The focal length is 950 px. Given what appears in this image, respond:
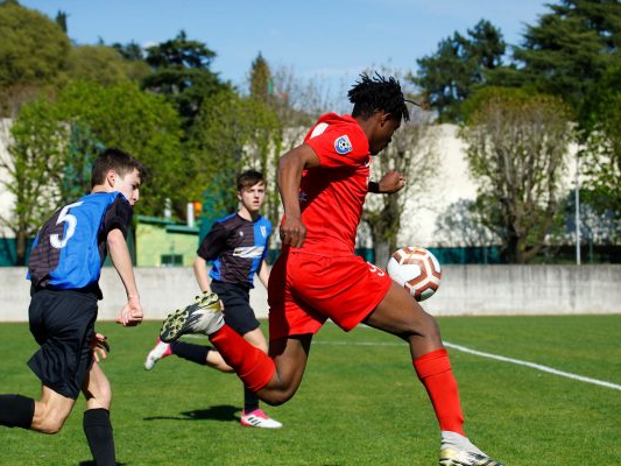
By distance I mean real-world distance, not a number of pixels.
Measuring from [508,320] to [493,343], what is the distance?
778cm

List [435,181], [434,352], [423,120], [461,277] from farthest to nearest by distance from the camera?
[435,181] > [423,120] > [461,277] > [434,352]

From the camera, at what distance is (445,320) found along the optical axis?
25.2 meters

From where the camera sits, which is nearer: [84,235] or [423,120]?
[84,235]

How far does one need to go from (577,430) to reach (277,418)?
2.69 meters

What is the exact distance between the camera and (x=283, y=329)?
19.0 ft

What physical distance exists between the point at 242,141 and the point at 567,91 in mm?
33809

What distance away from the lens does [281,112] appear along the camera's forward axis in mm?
37994

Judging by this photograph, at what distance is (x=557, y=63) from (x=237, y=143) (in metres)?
33.7

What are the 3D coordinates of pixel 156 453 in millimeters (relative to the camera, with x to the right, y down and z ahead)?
(-1136, 1631, 7017)

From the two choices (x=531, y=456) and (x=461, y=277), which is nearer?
(x=531, y=456)

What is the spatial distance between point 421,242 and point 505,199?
220 inches

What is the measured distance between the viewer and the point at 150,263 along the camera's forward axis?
4324 centimetres

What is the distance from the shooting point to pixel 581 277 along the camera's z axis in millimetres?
28686

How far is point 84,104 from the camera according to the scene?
3861cm

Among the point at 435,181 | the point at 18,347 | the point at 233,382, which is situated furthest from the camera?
the point at 435,181

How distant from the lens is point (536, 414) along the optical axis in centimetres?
864

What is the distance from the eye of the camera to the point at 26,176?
3688 cm

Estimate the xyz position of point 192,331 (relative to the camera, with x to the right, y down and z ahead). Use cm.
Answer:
(-69, 58, 557)

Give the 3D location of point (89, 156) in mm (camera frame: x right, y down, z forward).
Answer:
(-8628, -2974, 37015)

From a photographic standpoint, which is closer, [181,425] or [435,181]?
[181,425]

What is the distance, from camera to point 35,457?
274 inches

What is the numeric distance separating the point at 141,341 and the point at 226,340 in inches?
515
